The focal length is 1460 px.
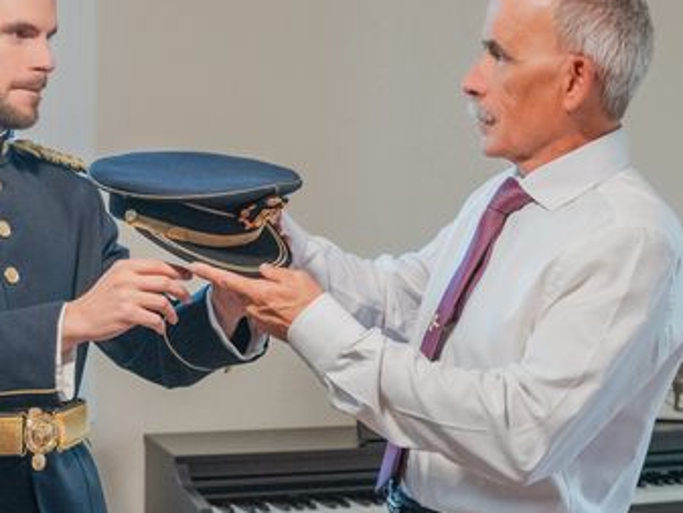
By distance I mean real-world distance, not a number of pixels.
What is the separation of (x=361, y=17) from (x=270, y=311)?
1.87 metres

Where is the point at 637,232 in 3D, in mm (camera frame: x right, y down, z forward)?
(363, -30, 1824)

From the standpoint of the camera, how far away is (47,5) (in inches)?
80.9

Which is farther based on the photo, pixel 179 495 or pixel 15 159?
pixel 179 495

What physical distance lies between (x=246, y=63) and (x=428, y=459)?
69.3 inches

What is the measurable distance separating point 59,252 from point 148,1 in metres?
1.44

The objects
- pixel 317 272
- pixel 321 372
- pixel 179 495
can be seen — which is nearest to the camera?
pixel 321 372

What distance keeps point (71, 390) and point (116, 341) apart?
0.87ft

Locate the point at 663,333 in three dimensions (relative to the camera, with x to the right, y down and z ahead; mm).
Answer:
(404, 97, 1863)

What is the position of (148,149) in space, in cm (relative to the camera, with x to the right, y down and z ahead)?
(-45, -25, 341)

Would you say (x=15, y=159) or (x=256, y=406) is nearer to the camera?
(x=15, y=159)

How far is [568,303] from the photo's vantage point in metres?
1.80

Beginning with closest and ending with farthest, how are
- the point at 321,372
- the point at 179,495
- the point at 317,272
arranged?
the point at 321,372 < the point at 317,272 < the point at 179,495

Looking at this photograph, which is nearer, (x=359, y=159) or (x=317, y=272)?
(x=317, y=272)

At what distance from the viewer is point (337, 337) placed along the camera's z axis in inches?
71.6

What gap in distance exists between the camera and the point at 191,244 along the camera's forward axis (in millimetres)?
1952

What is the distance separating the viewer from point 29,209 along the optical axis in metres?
2.09

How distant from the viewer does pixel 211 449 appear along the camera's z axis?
10.8 feet

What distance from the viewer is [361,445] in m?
3.38

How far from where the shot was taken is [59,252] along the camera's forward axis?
82.9 inches

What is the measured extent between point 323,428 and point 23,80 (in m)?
1.75

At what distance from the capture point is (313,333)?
183 centimetres

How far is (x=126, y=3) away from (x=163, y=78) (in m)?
0.19
